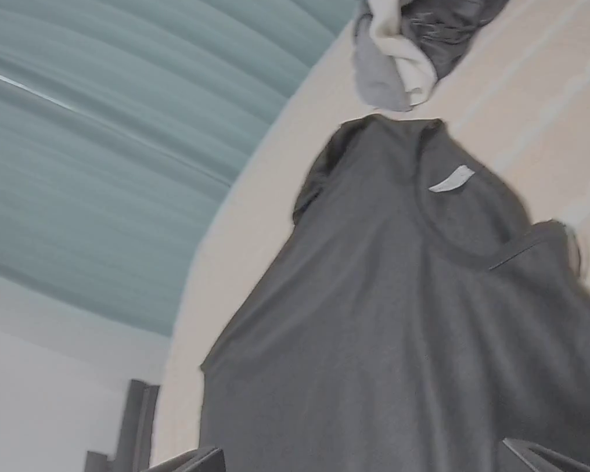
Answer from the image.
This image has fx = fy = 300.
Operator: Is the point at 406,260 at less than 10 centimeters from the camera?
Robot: nope
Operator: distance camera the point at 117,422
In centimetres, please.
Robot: Close to 192 centimeters.
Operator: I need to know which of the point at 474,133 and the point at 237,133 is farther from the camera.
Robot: The point at 237,133 is the farther one.
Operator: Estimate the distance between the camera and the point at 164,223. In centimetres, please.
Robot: It's about 194 centimeters away.
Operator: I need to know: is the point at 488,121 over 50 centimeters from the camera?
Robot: nope
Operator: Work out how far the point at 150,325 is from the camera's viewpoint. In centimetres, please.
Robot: It's roughly 246 centimeters from the lens.
